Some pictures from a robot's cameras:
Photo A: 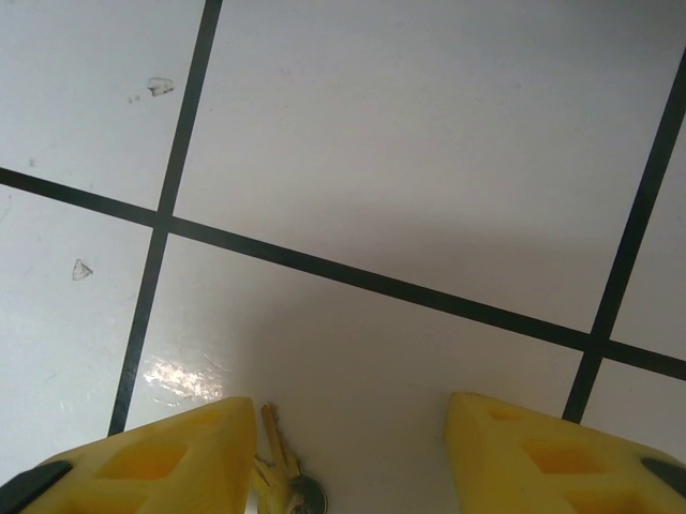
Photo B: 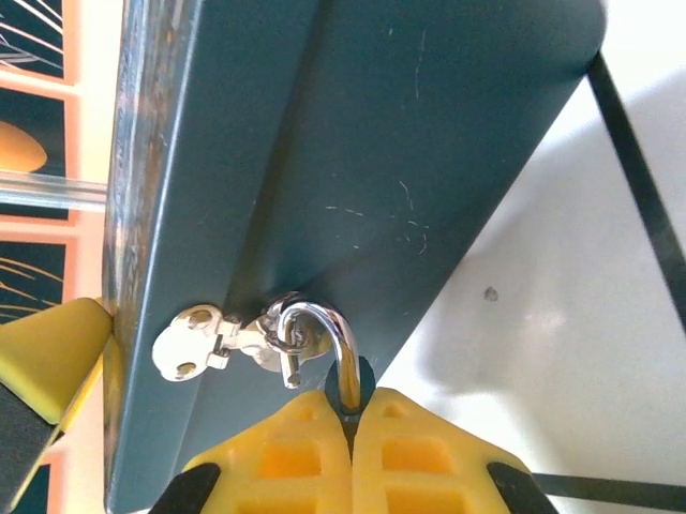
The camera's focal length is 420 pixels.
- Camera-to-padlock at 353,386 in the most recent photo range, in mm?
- 85 mm
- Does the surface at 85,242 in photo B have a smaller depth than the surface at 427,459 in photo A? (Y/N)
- N
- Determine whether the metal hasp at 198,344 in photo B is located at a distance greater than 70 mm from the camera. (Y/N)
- Y
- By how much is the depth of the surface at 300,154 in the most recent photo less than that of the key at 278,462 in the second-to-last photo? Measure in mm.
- 29 mm
